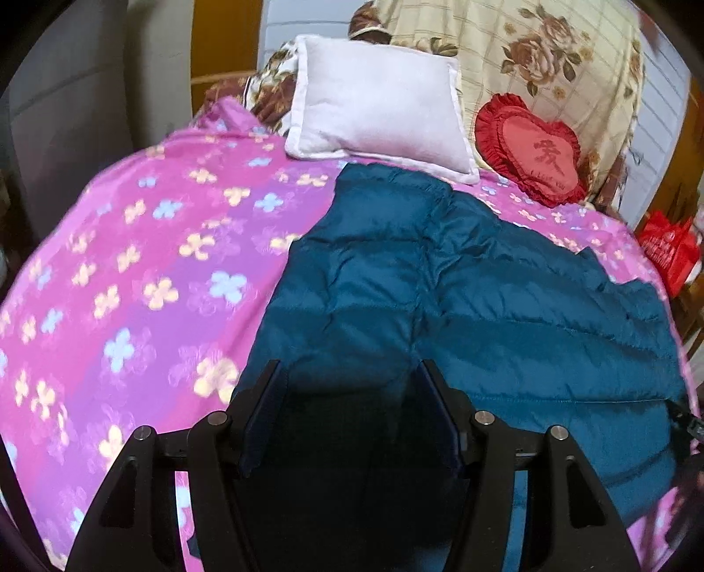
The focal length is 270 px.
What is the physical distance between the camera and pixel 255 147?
458mm

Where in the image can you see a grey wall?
(57, 115)

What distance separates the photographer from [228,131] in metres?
0.485

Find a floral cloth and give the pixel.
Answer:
(540, 56)

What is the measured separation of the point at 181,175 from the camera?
328mm

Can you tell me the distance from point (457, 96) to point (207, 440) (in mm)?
762

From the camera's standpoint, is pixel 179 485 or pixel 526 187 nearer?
pixel 179 485

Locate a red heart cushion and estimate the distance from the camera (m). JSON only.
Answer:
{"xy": [533, 150], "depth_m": 0.579}

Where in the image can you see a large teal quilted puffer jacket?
[462,299]

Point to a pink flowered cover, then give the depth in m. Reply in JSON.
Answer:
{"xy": [145, 273], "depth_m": 0.224}

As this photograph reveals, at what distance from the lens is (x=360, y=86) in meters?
0.425

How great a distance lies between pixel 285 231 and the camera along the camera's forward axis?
0.950 feet

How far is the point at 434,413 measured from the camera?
8.5 cm

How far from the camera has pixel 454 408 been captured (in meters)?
0.078

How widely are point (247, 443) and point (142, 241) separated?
1.015ft

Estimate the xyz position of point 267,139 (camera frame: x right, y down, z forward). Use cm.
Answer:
(-18.5, -34.1, 50.3)

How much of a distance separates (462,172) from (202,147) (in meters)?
0.543

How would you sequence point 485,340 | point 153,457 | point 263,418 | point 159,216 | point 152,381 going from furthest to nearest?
point 159,216 → point 152,381 → point 485,340 → point 263,418 → point 153,457

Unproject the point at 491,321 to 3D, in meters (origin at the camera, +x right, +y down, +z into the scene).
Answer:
(0.083, 0.016, 0.146)

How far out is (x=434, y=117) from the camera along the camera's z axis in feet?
1.517

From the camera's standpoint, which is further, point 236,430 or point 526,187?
point 526,187

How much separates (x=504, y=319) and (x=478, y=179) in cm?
51.0

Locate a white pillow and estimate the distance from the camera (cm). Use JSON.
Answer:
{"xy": [378, 97], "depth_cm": 43.1}
